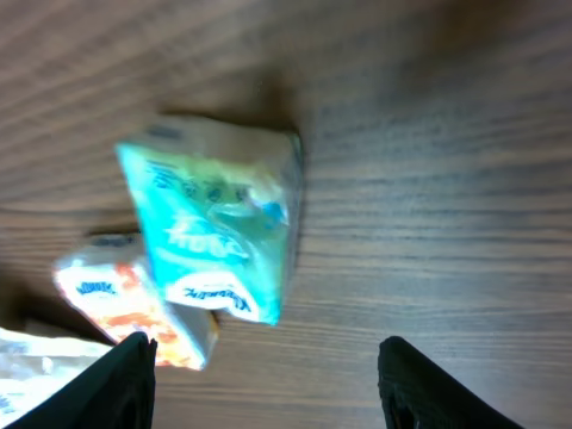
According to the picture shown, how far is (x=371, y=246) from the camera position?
0.148m

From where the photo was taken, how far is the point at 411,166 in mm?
123

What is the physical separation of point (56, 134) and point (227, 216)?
87 mm

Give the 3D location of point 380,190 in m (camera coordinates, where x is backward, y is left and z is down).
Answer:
(-0.131, -0.032, -0.008)

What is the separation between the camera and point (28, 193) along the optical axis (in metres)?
0.179

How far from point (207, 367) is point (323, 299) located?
0.121m

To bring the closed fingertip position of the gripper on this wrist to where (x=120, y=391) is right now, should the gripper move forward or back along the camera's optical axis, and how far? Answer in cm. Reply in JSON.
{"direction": "back", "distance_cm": 2.1}

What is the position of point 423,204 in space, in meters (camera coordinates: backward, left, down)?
(-0.130, -0.046, -0.003)

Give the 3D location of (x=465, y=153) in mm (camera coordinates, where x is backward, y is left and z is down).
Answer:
(-115, -53, -18)

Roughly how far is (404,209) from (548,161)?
4.3cm

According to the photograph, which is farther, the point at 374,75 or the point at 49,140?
the point at 49,140

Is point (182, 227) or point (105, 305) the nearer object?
point (182, 227)

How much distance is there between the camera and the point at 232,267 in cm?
13.1

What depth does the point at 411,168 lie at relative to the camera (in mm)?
123

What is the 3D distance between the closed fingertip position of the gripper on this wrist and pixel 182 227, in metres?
0.052

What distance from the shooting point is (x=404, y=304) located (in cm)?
16.6

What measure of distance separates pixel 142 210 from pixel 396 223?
0.087 m

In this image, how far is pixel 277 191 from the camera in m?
0.113

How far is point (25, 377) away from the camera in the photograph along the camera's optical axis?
22.9 centimetres

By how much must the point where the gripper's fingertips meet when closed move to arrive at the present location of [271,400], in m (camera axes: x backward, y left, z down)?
(-0.169, 0.008, 0.093)

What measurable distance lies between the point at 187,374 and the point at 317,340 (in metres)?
0.120

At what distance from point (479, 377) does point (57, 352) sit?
0.780 feet

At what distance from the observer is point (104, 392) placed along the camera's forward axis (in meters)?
0.067

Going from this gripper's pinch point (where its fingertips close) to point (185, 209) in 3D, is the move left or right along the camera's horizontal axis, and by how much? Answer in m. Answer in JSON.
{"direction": "left", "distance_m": 0.028}

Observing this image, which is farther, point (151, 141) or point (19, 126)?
point (19, 126)

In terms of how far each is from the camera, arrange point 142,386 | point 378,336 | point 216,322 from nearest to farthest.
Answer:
point 142,386
point 378,336
point 216,322

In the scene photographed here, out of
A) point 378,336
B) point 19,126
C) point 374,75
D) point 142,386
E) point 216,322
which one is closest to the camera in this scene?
point 142,386
